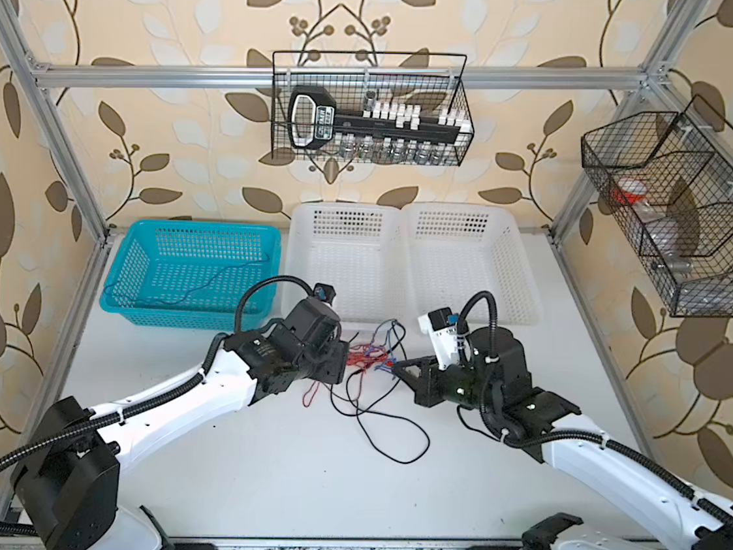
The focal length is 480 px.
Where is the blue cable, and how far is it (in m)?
(223, 273), 1.143 m
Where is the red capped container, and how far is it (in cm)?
(626, 191), 81.8 cm
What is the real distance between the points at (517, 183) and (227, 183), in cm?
69.2
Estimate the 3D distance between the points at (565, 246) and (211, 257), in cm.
91.0
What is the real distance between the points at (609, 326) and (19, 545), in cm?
122.9
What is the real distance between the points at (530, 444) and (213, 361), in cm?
39.3
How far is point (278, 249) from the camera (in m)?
1.054
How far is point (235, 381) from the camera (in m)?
0.539
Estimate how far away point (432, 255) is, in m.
1.171
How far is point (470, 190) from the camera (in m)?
1.165
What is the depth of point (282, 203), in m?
1.196
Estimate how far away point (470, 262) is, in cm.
116.1
